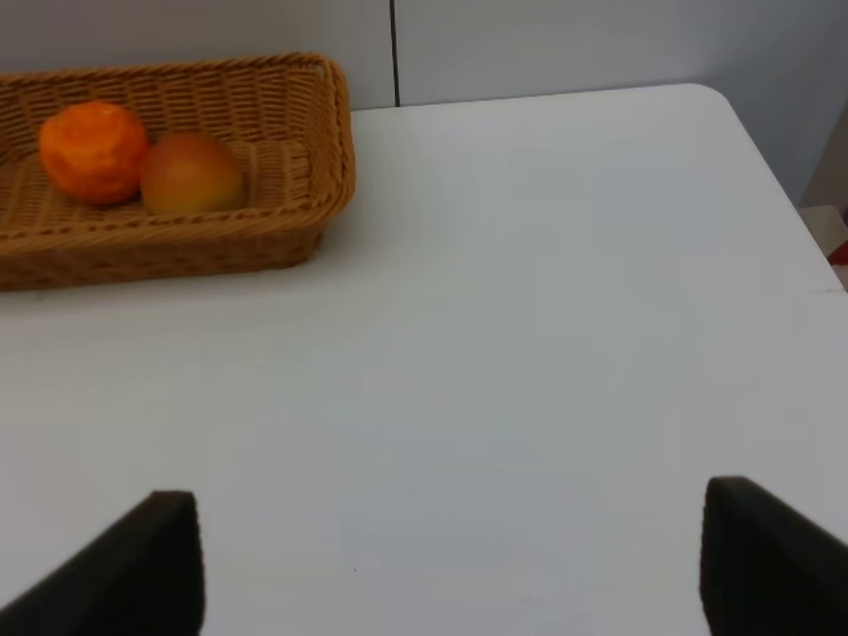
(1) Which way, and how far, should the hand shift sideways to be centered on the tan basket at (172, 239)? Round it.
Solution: 15 centimeters left
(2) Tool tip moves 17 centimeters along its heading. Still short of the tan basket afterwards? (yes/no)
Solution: yes
